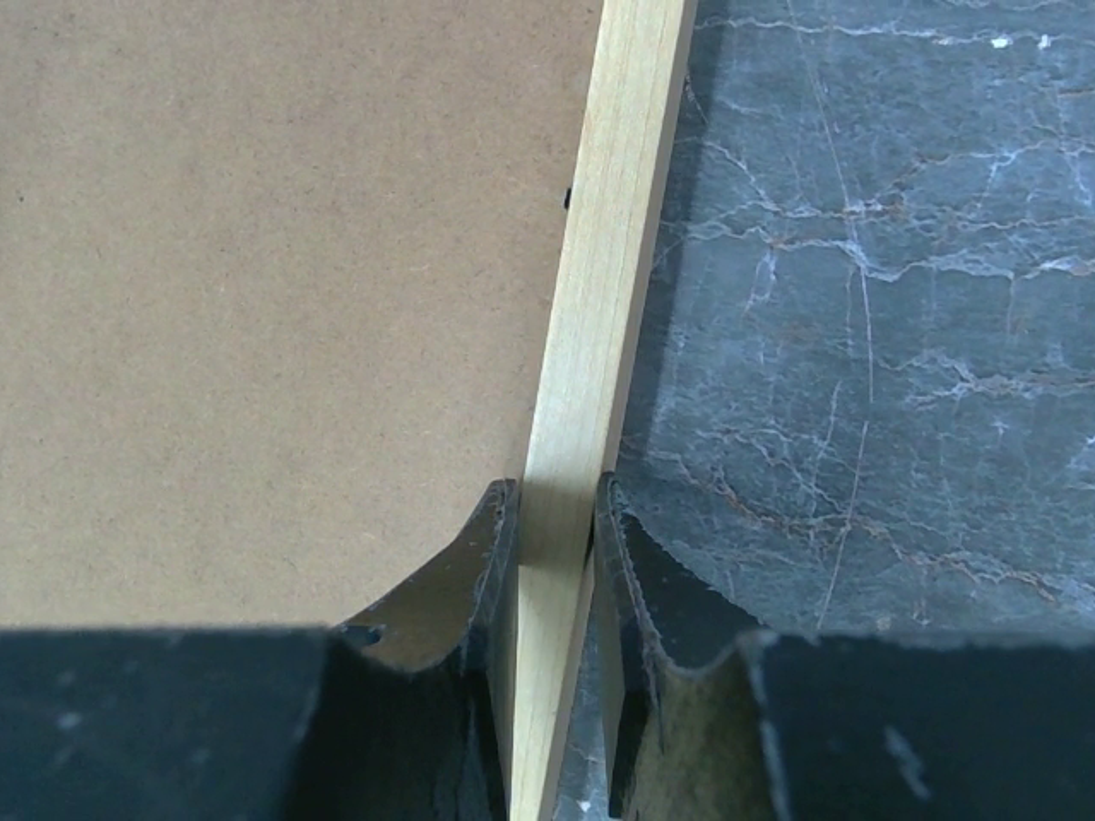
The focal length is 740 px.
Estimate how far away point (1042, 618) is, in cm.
13.7
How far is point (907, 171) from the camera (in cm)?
13.9
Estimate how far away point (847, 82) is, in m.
0.141
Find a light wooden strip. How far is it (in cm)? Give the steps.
Position in the image: (543, 691)
Endpoints: (538, 399), (620, 413)
Size in pixels = √((620 − 538)² + (413 − 399)²) = 83 px
Physical size ≈ 1.6 cm
Distance = focal length × physical size / size in pixels = 740 × 1.6 / 83 = 14.3 cm
